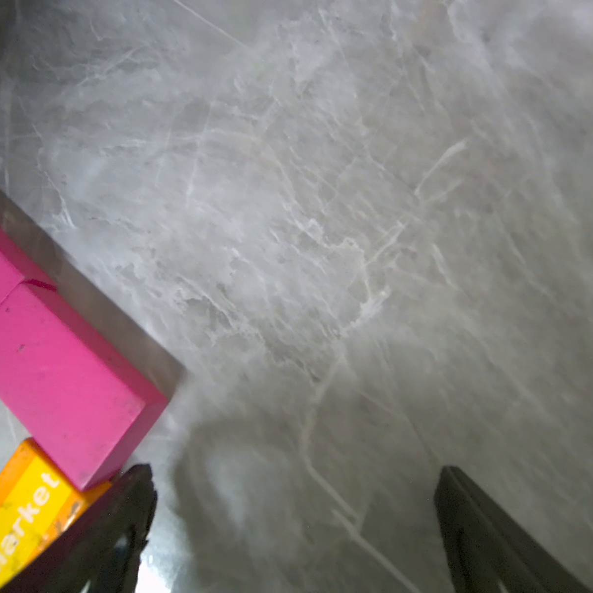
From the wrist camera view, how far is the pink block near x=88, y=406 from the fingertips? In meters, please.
Approx. 0.065 m.

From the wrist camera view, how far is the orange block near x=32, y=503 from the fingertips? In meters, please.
Approx. 0.076 m.

